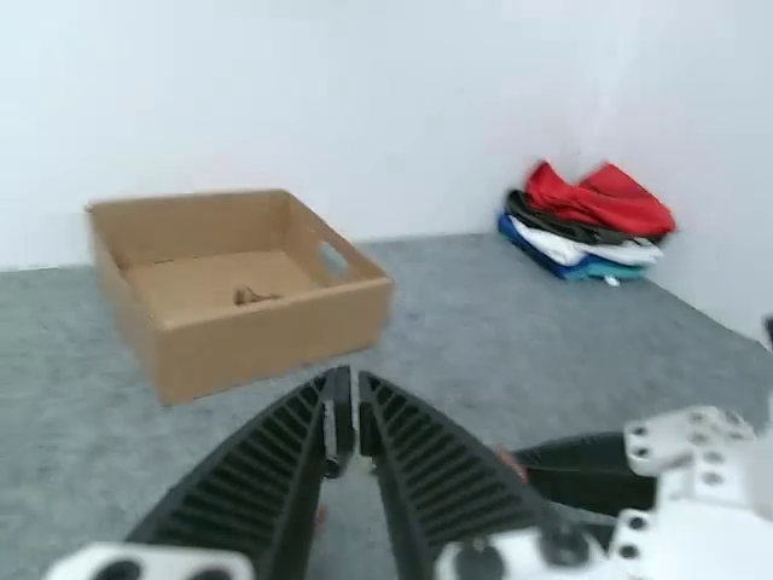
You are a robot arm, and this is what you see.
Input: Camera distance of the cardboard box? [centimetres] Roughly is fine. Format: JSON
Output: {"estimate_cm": 53}
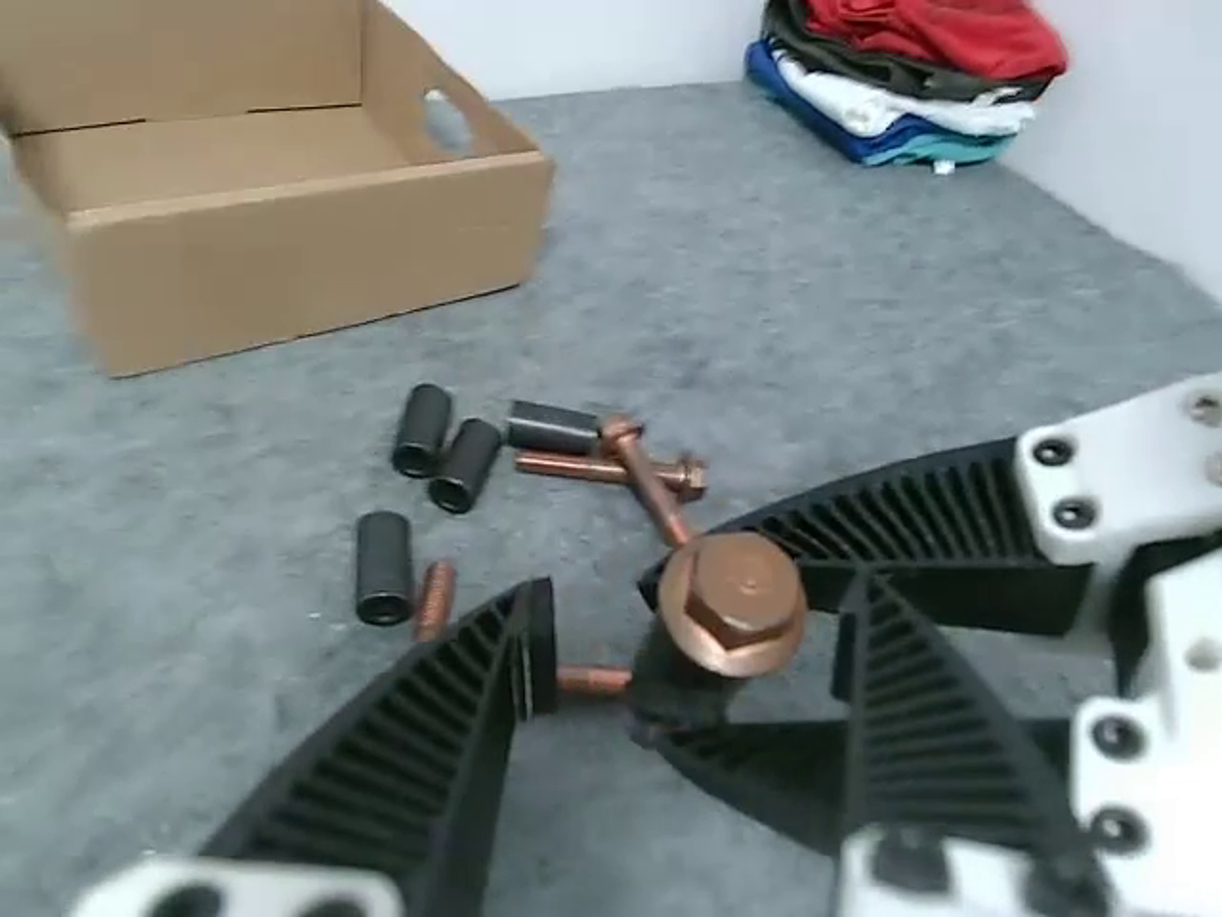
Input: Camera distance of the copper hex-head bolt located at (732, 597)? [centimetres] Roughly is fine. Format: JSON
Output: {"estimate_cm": 12}
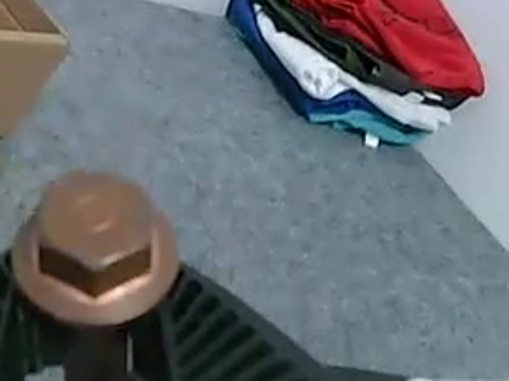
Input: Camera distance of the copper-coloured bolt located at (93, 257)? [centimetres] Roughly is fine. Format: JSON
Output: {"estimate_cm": 11}
